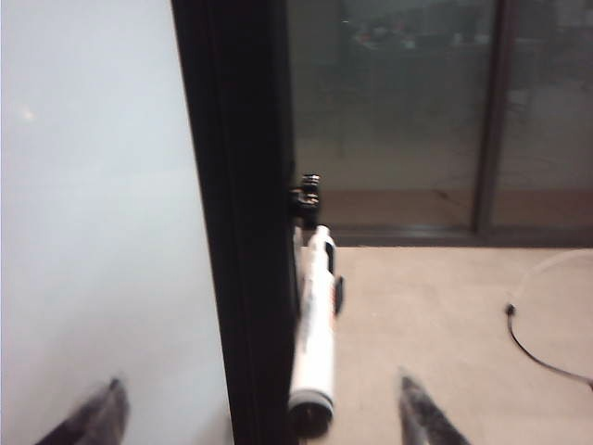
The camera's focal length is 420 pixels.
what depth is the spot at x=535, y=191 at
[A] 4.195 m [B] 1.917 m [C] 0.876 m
B
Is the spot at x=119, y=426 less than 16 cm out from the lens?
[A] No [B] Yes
B
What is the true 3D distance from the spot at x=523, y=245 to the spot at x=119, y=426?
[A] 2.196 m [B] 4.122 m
A
